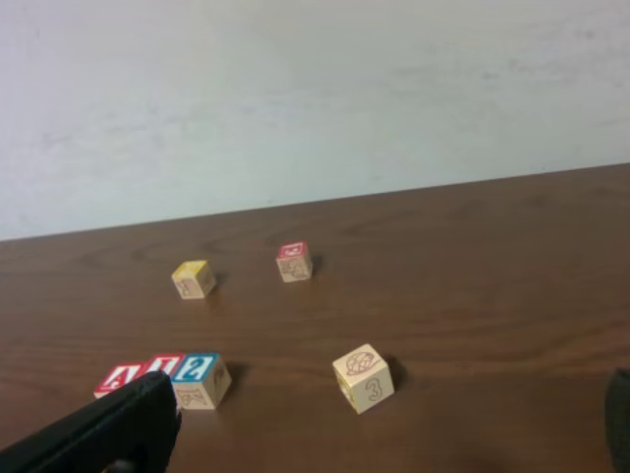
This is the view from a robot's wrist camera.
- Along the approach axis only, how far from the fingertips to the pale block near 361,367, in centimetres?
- I'd say 16.8 cm.
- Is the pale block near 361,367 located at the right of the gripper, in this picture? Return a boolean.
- false
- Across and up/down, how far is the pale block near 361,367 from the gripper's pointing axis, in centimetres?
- Go 1.6 cm left and 13.2 cm down.
